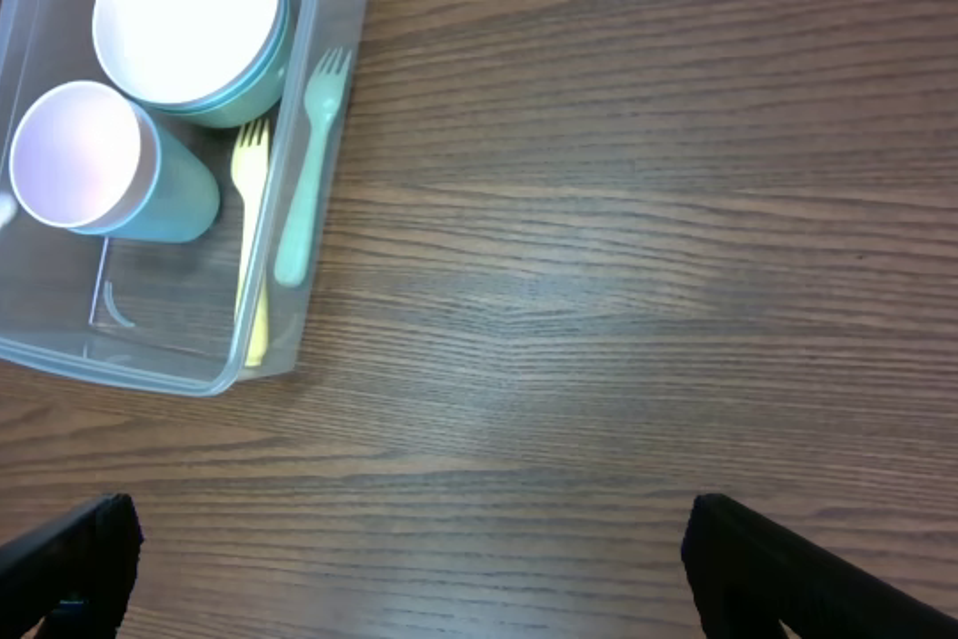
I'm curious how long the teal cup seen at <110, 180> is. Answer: Approximately 11.6 cm.
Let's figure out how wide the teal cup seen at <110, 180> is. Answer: Approximately 6.8 cm.
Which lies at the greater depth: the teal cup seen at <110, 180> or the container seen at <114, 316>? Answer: The container.
